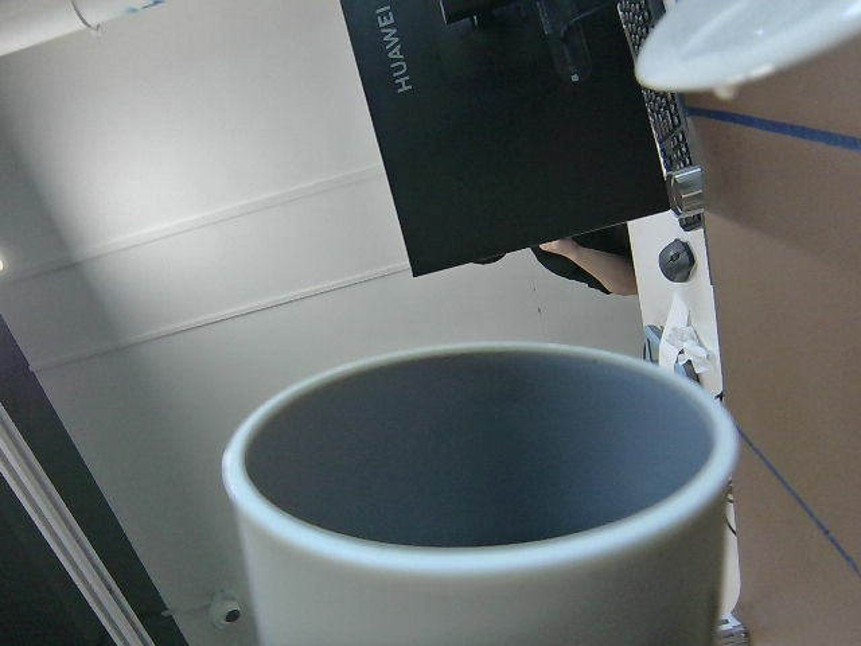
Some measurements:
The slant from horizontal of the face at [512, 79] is 88°.
